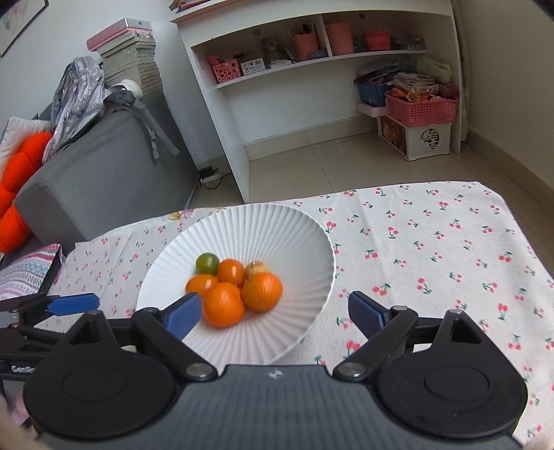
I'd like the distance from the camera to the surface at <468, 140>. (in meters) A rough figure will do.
0.86 m
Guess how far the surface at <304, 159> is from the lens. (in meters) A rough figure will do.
1.16 m
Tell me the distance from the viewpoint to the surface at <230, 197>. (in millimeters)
1073 mm
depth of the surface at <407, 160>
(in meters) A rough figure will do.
0.95 m
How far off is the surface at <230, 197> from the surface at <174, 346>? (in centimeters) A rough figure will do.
104 cm
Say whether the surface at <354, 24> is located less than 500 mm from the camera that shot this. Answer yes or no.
no
